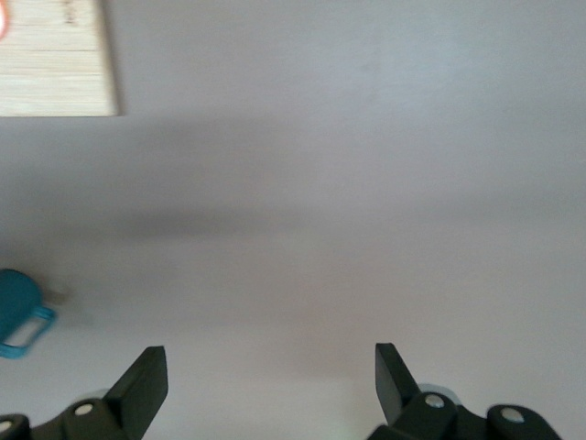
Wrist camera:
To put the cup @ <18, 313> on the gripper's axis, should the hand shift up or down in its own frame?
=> down
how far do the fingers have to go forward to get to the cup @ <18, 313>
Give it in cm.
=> 23.7
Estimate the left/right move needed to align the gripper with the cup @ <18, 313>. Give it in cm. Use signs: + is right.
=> -30.6
